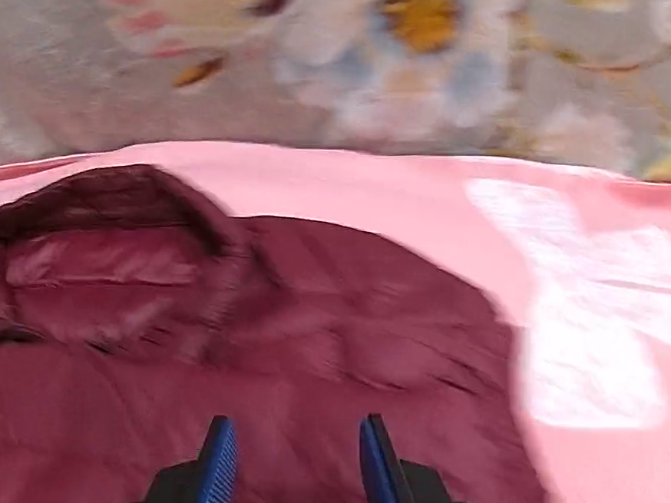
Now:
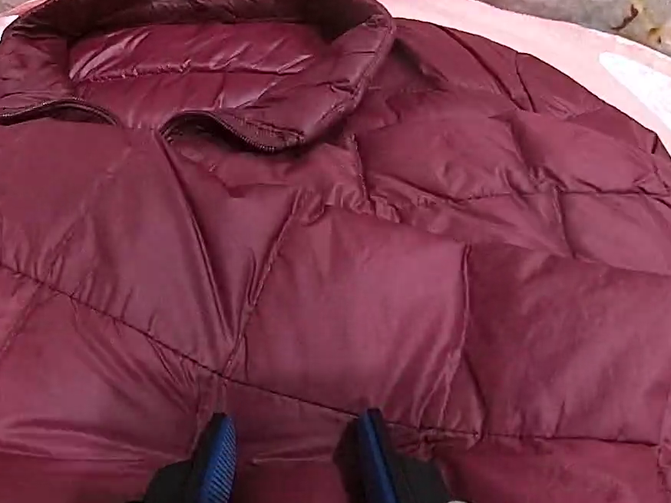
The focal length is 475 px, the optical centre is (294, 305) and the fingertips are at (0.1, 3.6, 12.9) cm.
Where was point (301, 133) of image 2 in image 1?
[189, 350]
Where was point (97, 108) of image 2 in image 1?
[34, 329]
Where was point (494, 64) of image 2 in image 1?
[336, 257]
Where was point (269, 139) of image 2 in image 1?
[167, 352]
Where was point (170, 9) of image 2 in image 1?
[81, 217]
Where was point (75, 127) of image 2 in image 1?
[19, 345]
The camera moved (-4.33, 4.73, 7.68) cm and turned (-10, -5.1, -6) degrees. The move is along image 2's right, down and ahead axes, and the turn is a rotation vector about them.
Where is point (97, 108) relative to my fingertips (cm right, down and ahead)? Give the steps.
Match in image 1: (34, 329)
Lens distortion: too large to triangulate
Depth ≈ 20.0 cm
Right of the camera ≈ -9.5 cm
Down from the camera ≈ -9.5 cm
Offset = (right, down, depth) - fingertips = (-9.5, -9.5, 20.0) - (0.1, 3.6, 12.9) = (-9.6, -13.1, 7.1) cm
Is that point where the fingertips would close? no
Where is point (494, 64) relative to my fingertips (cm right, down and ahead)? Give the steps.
Match in image 1: (336, 257)
Lens distortion: too large to triangulate
Depth ≈ 20.0 cm
Right of the camera ≈ 10.0 cm
Down from the camera ≈ -12.1 cm
Offset = (right, down, depth) - fingertips = (10.0, -12.1, 20.0) - (0.1, 3.6, 12.9) = (9.9, -15.7, 7.1) cm
Is that point where the fingertips would close? no
